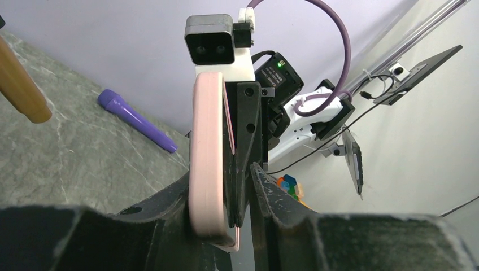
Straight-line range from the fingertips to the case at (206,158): sixty-one millimetres.
